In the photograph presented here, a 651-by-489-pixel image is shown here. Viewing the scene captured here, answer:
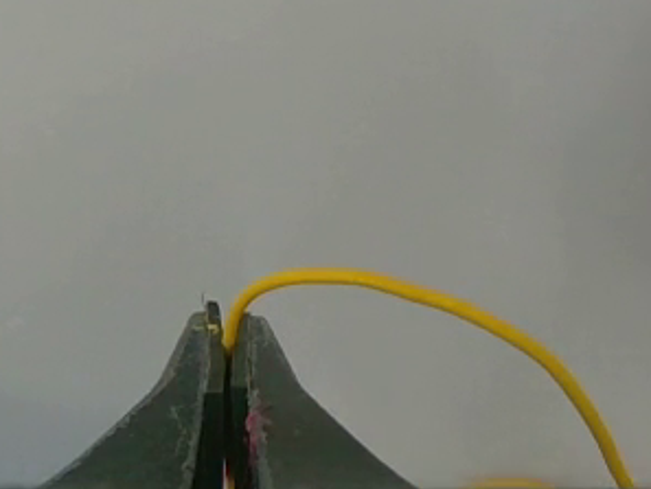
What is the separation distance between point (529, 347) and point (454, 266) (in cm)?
7.0

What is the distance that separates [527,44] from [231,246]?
0.160 meters

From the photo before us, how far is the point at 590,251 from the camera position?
410 mm

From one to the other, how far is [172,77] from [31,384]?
0.699ft

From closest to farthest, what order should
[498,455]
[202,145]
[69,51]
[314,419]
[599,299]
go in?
[314,419] → [69,51] → [202,145] → [599,299] → [498,455]

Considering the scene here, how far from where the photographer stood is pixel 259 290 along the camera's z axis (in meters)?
0.412

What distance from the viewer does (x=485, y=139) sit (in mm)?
370

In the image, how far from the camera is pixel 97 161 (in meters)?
0.371

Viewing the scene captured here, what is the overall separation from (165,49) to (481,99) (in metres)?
0.130

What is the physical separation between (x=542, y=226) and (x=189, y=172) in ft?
0.531

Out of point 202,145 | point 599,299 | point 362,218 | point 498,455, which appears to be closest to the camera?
point 202,145

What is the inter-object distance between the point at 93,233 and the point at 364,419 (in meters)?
0.190

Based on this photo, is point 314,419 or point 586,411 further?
point 586,411

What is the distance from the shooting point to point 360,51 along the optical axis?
0.342m

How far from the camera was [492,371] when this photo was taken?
0.462 meters

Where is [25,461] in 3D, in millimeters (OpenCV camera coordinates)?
(-184, 133, 511)

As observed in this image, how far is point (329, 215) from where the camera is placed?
394 millimetres

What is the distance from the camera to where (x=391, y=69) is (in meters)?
0.347

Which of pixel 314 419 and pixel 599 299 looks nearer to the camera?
pixel 314 419

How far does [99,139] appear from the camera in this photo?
365 millimetres

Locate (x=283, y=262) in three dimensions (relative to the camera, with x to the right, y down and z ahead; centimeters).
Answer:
(-2.1, 0.8, 41.2)

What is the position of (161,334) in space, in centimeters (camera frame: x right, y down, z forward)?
(-8.6, 4.7, 44.1)

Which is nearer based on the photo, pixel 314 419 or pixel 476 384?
pixel 314 419
